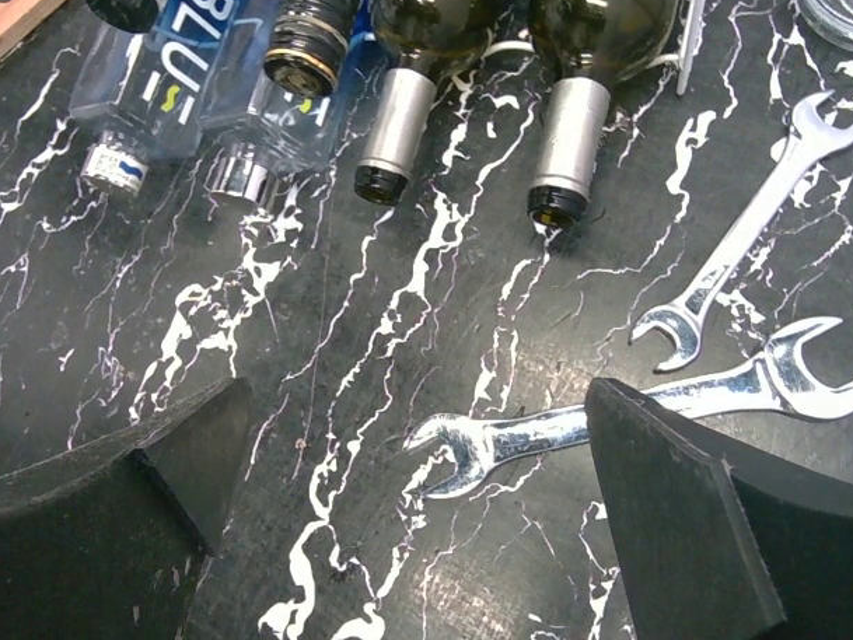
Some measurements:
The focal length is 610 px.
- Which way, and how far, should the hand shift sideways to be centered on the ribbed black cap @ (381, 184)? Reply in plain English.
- Looks like 1.9 cm left.
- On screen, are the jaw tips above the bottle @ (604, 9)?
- Nope.
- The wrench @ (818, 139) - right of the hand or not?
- yep
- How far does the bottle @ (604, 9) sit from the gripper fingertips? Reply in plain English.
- 23.6 cm, roughly.
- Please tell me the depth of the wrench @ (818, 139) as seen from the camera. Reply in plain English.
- 31.2 cm, roughly.
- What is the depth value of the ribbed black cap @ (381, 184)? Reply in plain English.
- 31.9 cm, roughly.
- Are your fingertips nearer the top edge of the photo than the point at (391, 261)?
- Nope.
